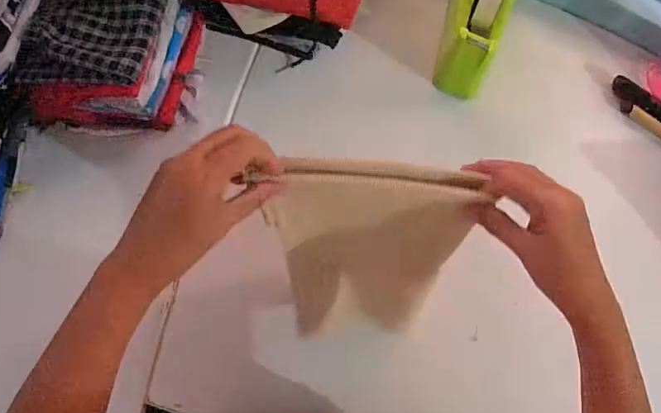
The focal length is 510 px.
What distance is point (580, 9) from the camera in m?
0.645

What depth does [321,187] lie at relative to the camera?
14.53 inches

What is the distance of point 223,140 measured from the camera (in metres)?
0.321

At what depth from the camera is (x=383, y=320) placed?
0.524m

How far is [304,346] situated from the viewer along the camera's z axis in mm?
542

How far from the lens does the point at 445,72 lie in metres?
0.601

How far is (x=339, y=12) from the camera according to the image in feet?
1.759
